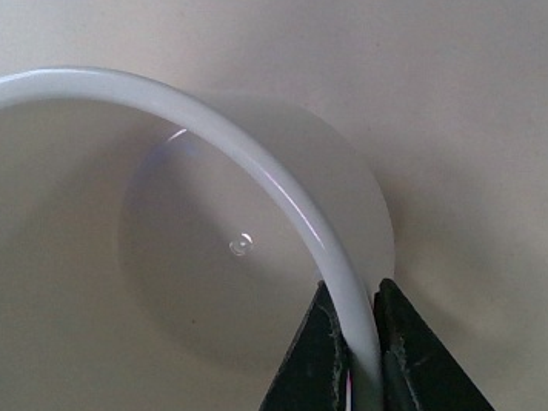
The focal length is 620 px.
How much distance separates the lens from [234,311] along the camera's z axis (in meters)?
0.181

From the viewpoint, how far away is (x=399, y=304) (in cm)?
9.1

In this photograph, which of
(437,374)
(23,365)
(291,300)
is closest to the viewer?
(437,374)

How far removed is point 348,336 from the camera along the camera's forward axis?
83mm

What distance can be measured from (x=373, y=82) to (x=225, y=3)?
2.09 inches

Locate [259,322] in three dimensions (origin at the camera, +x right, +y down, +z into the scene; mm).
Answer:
(-4, 34, 180)

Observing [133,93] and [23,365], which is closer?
[133,93]

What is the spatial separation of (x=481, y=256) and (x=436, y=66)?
0.059 metres

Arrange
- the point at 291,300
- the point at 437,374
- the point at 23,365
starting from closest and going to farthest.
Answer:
the point at 437,374 < the point at 23,365 < the point at 291,300

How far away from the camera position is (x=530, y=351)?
0.593 ft

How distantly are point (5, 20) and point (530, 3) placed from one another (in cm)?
16.8

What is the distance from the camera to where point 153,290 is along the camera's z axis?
18.0 cm

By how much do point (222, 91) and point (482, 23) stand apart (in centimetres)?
8.3

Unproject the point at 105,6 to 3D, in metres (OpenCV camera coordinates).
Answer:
(-0.055, -0.065, 0.198)

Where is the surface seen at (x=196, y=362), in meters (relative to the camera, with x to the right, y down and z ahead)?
(-0.021, 0.043, 0.175)

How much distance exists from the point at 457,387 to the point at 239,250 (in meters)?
0.112

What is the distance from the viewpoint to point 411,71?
18.3cm

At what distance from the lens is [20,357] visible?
13.4 centimetres

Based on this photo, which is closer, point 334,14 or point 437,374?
point 437,374

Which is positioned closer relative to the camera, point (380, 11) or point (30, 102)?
point (30, 102)

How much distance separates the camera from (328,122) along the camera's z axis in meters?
0.188

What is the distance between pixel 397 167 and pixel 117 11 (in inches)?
4.04

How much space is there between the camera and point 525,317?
0.592 ft
